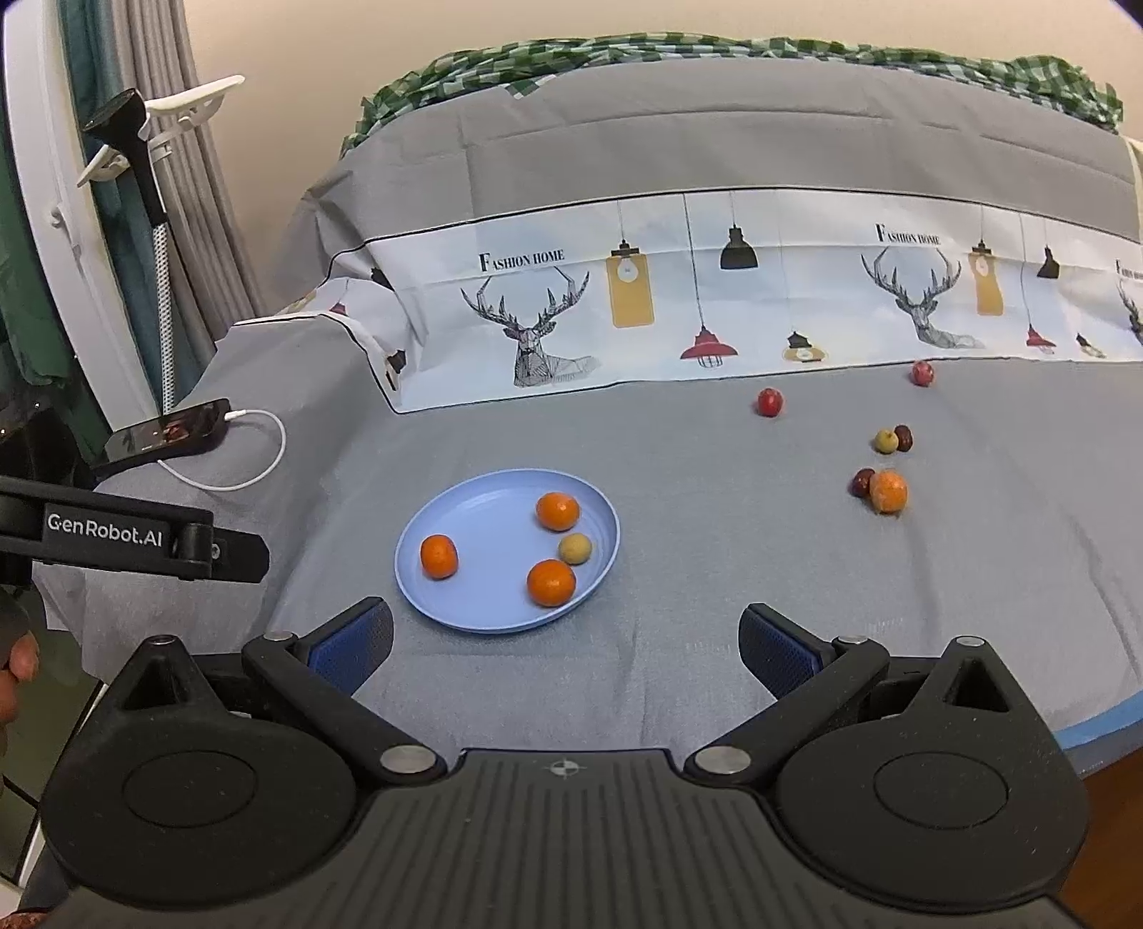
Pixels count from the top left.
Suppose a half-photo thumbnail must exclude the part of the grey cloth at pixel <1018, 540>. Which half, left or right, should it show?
Left.
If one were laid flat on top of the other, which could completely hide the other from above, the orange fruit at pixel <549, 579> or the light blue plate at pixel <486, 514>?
The light blue plate.
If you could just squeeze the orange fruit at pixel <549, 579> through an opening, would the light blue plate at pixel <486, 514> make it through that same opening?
No.
